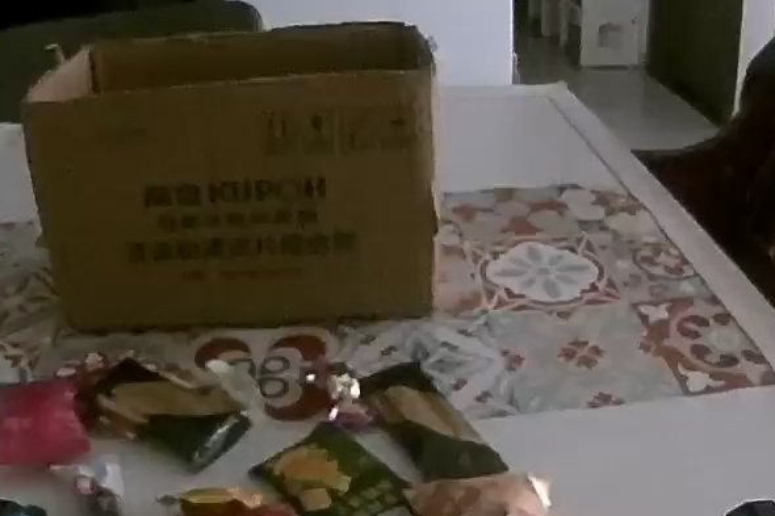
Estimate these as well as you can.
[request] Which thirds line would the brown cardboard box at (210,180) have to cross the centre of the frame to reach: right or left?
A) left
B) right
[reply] B
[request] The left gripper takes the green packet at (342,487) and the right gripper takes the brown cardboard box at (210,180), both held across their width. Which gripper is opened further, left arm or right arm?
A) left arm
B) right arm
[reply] B
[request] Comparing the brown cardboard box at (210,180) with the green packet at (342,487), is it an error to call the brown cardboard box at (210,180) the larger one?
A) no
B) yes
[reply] A
